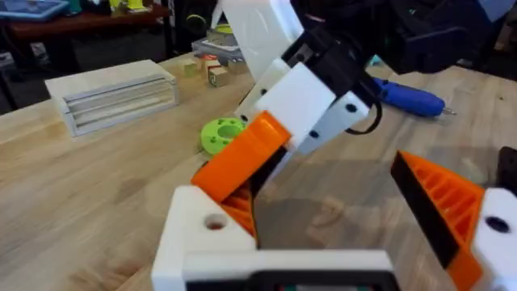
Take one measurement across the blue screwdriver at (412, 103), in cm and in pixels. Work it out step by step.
True size ≈ 4.5 cm
Edge pixels: (410, 112), (416, 89)
Apparent size = √((416 - 410)² + (112 - 89)²) = 24 px
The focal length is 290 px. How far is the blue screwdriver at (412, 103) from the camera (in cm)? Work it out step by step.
Distance = focal length · true size / apparent size = 290 · 4.5 / 24 = 54.4 cm
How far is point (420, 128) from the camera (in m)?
0.542
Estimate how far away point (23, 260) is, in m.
0.295
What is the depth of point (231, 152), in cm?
12.6
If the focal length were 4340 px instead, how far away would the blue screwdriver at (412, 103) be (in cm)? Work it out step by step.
Distance = focal length · true size / apparent size = 4340 · 4.5 / 24 = 813.8 cm
